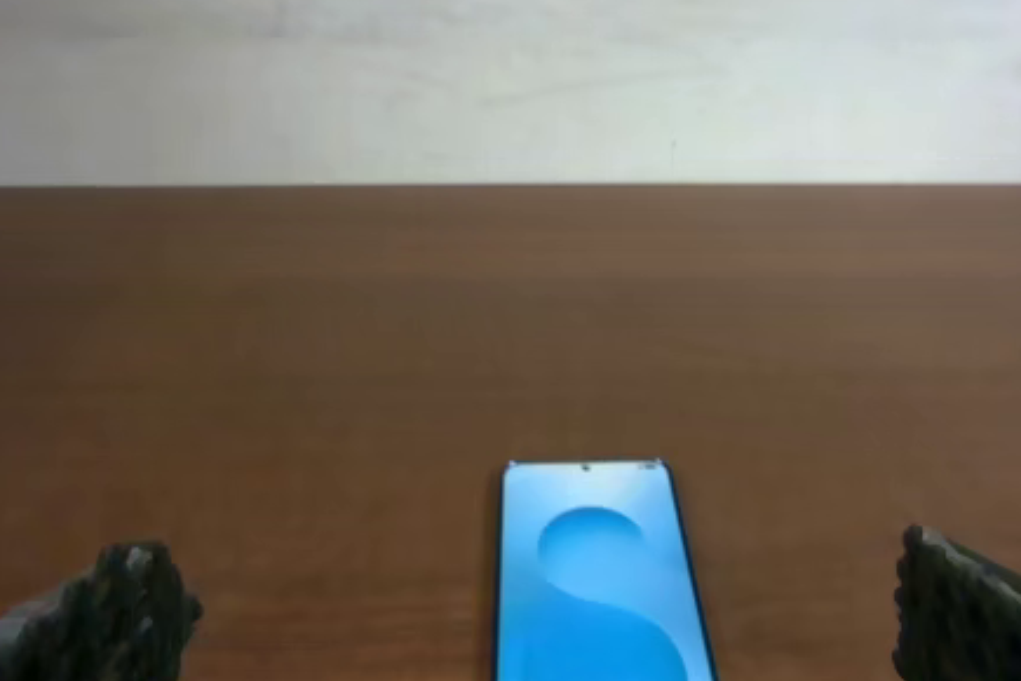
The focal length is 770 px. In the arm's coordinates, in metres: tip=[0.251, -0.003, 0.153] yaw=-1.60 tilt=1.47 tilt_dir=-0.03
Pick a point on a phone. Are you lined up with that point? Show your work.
Phone: at (602, 637)
Spot straight below the gripper: below the image
Error right in the image: about 0.023 m
Error up in the image: about 0.104 m
Image right, in the arm's axes = (cos(yaw), sin(yaw)) = (cos(-1.60), sin(-1.60)) = (-0.029, -1.000)
Image up, in the arm's axes = (-sin(yaw), cos(yaw)) = (1.000, -0.029)
Move = error right * image right + error up * image up = 0.023 * (-0.029, -1.000) + 0.104 * (1.000, -0.029) = (0.103, -0.026) m
New position = tip + move = (0.251, -0.003) + (0.103, -0.026) = (0.354, -0.029) m
Distance to move = sqrt(0.103^2 + (-0.026)^2) = 0.106 m
Lined up (within 0.02 m)? 0.106 >= 0.02, so no
